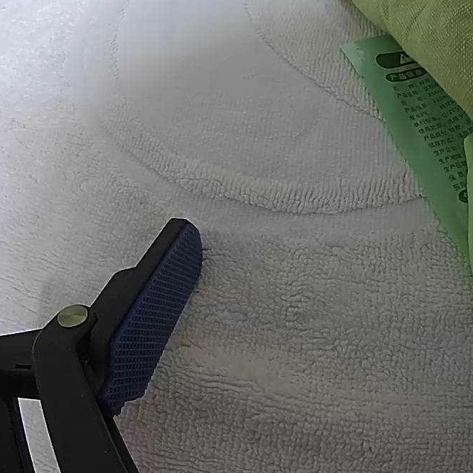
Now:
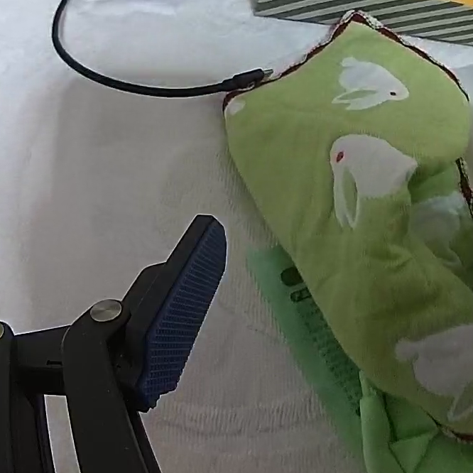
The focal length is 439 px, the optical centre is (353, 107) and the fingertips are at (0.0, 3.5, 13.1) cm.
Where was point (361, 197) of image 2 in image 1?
out of view
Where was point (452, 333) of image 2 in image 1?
out of view
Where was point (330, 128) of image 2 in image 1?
out of view
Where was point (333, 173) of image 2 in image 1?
out of view
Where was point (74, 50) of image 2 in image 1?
out of view
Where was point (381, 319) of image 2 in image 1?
[472, 21]
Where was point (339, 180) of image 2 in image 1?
out of view
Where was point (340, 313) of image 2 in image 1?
[430, 35]
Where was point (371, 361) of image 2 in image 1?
[465, 78]
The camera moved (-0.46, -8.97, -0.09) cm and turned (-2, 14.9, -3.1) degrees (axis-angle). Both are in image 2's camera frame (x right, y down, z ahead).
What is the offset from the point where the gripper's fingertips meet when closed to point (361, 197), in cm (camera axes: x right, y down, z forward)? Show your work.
Match in image 1: out of view, so can't triangulate
Depth by eye ≈ 13.6 cm
Right of the camera = (x - centre x) × depth / focal length = (361 - 353) × 13.6 / 439 = 0.2 cm
Down from the camera = (y - centre y) × depth / focal length = (197 - 107) × 13.6 / 439 = 2.8 cm
Offset = (right, down, depth) - fingertips = (0.2, 2.8, 13.6) - (0.0, 3.5, 13.1) = (0.2, -0.7, 0.5) cm
Between the fingers? maybe
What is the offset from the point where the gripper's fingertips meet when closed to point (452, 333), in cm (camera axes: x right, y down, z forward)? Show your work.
Match in image 1: out of view, so can't triangulate
Depth by eye ≈ 12.4 cm
Right of the camera ≈ 3.2 cm
Down from the camera ≈ 7.2 cm
Offset = (right, down, depth) - fingertips = (3.2, 7.2, 12.4) - (0.0, 3.5, 13.1) = (3.2, 3.7, -0.7) cm
Between the fingers? no
